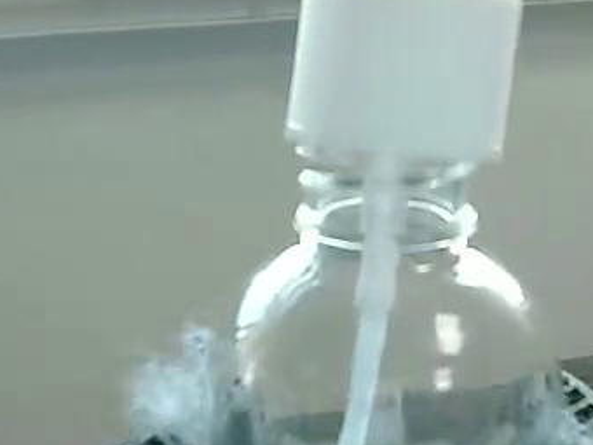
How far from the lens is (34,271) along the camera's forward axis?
42.9cm

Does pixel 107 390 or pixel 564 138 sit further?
pixel 564 138

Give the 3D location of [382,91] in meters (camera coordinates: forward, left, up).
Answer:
(0.094, -0.010, 0.015)

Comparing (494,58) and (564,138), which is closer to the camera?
(494,58)

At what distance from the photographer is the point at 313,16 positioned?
100 mm

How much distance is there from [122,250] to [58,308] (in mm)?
48

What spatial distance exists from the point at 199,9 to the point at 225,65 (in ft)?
0.136

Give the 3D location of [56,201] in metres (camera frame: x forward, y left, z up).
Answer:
(0.426, 0.129, 0.011)

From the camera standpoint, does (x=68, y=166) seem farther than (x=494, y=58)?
Yes

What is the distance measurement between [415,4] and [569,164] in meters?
0.443

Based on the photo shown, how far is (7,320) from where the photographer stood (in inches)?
16.95

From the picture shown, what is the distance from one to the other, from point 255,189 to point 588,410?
353 millimetres

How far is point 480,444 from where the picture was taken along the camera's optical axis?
10.1 cm

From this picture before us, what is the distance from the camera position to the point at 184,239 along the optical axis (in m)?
0.449

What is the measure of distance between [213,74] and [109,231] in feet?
0.340

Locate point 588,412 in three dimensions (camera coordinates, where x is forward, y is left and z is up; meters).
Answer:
(0.110, -0.041, -0.027)

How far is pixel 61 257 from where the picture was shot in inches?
17.01

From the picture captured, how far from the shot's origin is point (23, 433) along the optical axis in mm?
444

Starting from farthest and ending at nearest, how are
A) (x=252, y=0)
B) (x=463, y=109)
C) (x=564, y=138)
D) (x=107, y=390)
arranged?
1. (x=564, y=138)
2. (x=107, y=390)
3. (x=252, y=0)
4. (x=463, y=109)

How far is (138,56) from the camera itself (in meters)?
0.421

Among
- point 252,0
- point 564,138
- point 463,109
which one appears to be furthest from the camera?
point 564,138

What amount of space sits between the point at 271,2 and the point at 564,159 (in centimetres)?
21.9

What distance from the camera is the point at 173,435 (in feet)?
0.363
